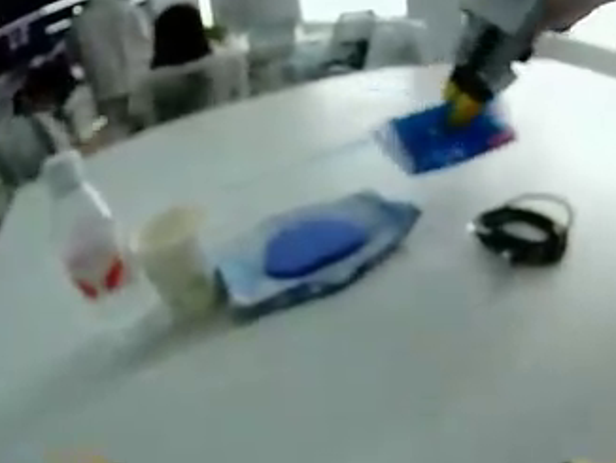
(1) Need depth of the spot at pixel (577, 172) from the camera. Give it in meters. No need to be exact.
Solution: 0.51 m
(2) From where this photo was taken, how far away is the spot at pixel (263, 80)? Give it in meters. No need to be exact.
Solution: 2.74 m
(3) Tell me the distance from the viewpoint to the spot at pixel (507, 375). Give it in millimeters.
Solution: 243 mm
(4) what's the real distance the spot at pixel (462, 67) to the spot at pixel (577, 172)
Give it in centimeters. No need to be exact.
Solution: 30 cm
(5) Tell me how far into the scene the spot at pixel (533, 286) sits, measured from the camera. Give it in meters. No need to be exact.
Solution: 0.32 m
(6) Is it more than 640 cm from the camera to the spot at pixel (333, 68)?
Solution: no
